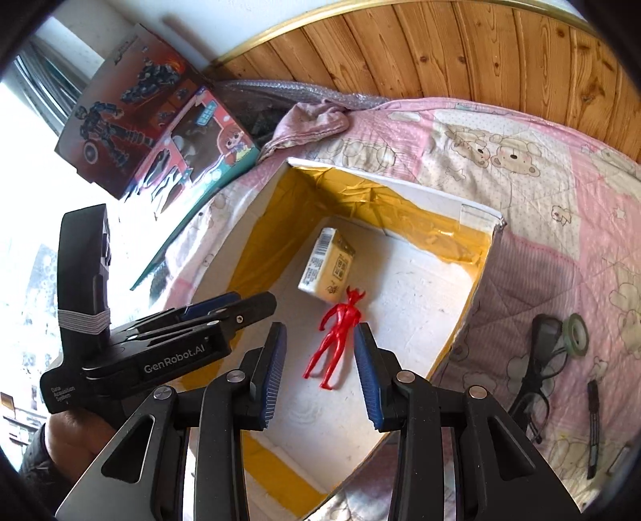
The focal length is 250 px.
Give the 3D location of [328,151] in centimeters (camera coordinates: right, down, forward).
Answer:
(2.1, -20.8, 41.7)

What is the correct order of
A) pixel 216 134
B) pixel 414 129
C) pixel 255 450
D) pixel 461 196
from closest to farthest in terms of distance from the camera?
pixel 255 450, pixel 461 196, pixel 414 129, pixel 216 134

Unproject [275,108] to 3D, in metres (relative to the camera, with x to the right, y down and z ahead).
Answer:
(-0.101, -0.379, 0.502)

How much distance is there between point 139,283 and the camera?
0.50 metres

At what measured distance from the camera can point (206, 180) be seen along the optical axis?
0.44 m

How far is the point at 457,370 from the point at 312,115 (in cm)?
50.3

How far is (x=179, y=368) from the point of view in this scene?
0.10 meters

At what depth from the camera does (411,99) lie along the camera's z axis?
35.2cm

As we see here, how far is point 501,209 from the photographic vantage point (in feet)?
0.78

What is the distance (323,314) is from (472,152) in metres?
0.32

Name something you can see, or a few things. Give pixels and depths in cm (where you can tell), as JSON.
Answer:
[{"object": "tape roll", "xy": [575, 332]}, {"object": "box", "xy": [476, 210], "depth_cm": 14.2}, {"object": "wooden headboard", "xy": [440, 48]}, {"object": "pen", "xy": [593, 425]}]

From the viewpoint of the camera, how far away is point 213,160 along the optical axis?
1.447 ft

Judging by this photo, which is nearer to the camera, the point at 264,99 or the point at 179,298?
the point at 179,298

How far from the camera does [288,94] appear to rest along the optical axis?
46.3 cm

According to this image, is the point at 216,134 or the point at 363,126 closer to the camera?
the point at 363,126

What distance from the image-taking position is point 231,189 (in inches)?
17.54

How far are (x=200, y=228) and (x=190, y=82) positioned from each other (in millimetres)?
409

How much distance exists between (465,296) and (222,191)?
44.3 cm
